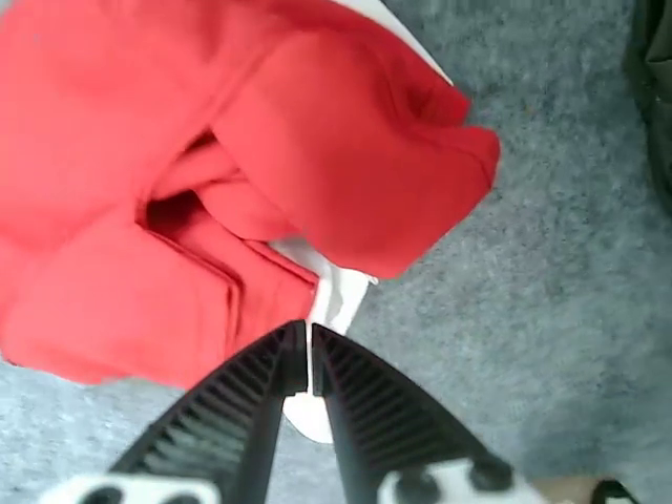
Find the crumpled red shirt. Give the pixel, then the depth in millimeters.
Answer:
[159,158], 148 millimeters

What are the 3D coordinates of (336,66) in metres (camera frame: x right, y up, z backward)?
(0.001, 0.054, -0.137)

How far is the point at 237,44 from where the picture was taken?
5.51 inches

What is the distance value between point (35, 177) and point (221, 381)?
115 millimetres

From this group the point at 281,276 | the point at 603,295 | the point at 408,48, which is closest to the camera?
the point at 281,276

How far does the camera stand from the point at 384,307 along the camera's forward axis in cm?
23.5

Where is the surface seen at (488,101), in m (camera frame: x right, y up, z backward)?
(0.067, 0.066, -0.206)

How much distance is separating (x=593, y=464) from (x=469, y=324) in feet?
0.335

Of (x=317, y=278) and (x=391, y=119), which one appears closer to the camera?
(x=391, y=119)

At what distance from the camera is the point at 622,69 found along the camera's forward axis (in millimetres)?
198

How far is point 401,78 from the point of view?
0.534 ft

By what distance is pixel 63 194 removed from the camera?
162 millimetres

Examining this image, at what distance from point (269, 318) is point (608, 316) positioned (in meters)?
0.162

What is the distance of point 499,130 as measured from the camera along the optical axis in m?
0.209

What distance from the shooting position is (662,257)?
0.218m

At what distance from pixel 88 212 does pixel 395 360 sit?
15.6 cm

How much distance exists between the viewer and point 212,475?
78 mm

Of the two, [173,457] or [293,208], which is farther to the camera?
[293,208]
